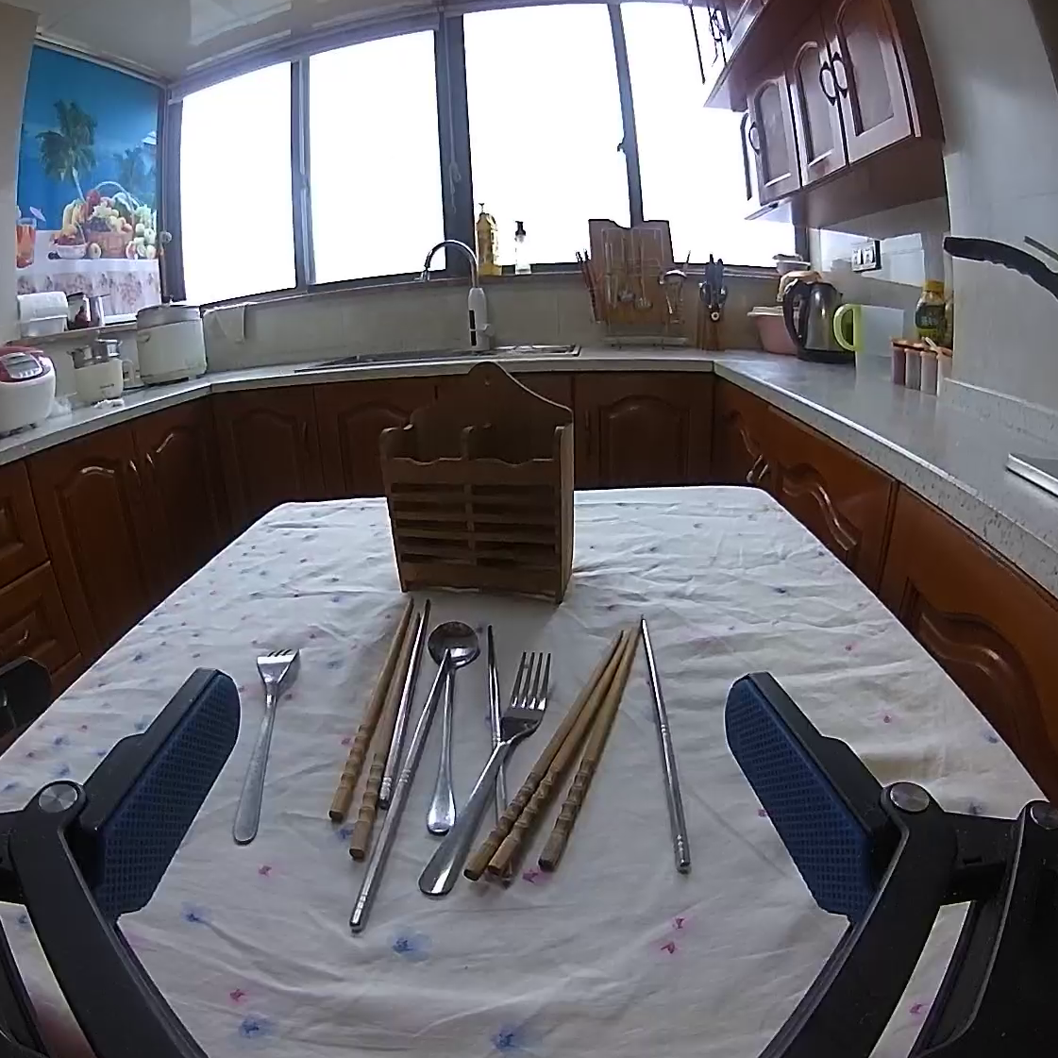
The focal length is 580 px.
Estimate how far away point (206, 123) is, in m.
1.99
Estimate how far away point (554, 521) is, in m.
0.44
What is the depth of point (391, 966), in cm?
17.4
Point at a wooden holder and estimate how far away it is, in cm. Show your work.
Position in the image: (478, 509)
Opposite edges: (475, 591), (478, 362)
Span in pixels = √((478 - 475)² + (591 - 362)²) = 229 px
Physical span ≈ 19.4 cm
Depth = focal length · physical span / span in pixels = 580 · 19.4 / 229 = 49.1 cm
